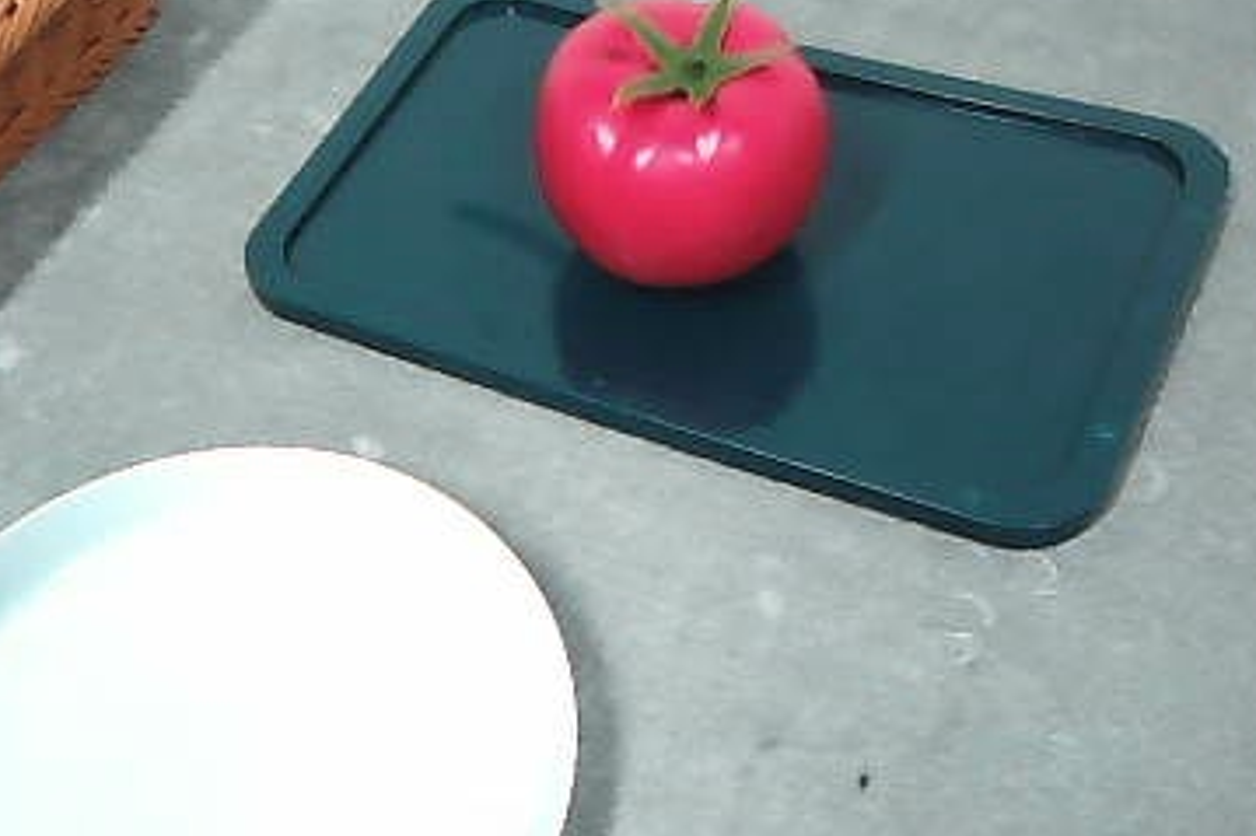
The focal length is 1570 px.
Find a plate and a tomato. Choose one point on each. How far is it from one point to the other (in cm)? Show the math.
Plate: at (232, 722), depth ≈ 39.9 cm
Tomato: at (683, 134), depth ≈ 42.2 cm
Gap in the image plane ≈ 19.5 cm
Depth gap = 42.2 − 39.9 = 2.3 cm
Total distance = √(gap in the image plane² + depth gap²) = √(19.5² + 2.3²) = 19.6 cm
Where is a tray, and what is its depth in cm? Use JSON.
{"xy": [946, 362], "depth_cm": 44.1}
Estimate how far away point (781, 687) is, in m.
0.395
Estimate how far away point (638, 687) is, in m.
0.399
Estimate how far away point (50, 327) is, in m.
0.491
